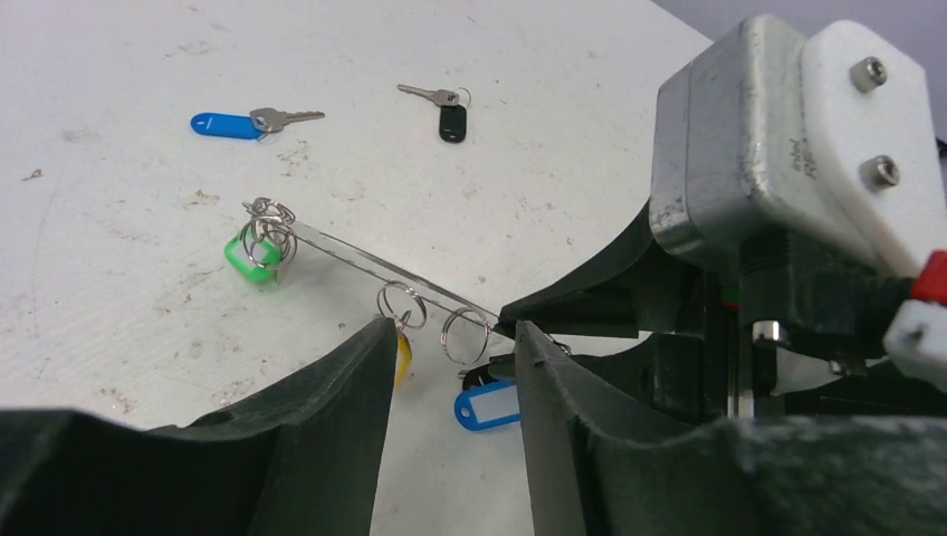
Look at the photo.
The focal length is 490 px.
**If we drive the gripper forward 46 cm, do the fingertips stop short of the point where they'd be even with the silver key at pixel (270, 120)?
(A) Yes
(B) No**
B

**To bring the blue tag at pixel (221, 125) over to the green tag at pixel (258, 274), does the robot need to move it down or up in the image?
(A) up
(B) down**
B

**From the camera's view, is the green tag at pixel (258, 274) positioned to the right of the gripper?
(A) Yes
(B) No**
B

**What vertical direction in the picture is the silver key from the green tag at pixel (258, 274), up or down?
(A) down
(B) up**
B

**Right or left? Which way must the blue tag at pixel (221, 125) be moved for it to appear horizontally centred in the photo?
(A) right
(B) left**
A

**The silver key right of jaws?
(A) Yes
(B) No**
B

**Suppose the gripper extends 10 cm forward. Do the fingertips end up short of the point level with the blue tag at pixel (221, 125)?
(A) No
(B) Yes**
B

